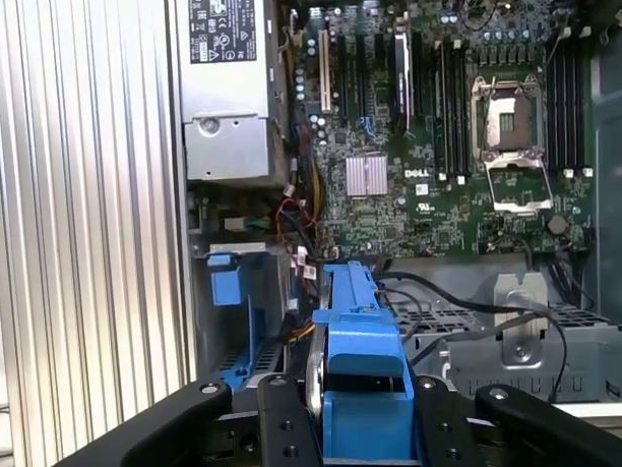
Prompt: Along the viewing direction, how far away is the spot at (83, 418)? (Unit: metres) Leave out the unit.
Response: 0.493

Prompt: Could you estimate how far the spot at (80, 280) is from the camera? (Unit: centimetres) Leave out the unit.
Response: 49.2

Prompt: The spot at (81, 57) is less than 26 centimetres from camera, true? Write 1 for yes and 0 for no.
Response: 0

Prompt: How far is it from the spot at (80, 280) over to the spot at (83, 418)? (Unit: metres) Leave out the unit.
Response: 0.171

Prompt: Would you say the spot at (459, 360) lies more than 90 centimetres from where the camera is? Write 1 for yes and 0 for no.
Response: 0

